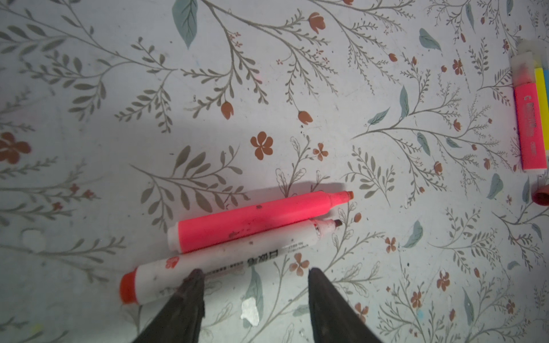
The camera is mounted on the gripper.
Is the camera more than 8 centimetres away from the spot at 458,329?
[A] No [B] Yes

B

Which one's further back, the spot at 31,87 or the spot at 383,128?
[A] the spot at 383,128 [B] the spot at 31,87

A

Say whether the spot at 264,100 is located less than 30 centimetres from the camera that shot this.
[A] No [B] Yes

B

